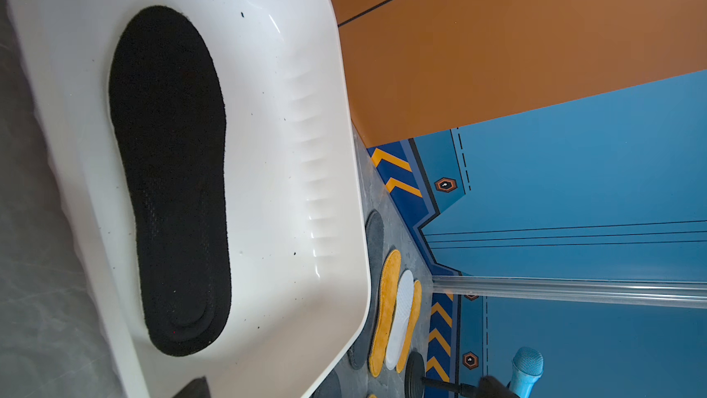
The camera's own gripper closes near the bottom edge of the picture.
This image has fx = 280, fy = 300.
| the black insole located at column 165, row 94 left-right relation to gripper | Left |
| fingertips to the black insole located at column 165, row 94 along approach axis | 15.8 centimeters |
| up/down move to align with the black insole located at column 165, row 94 (tool frame) | Up by 8.3 centimeters |
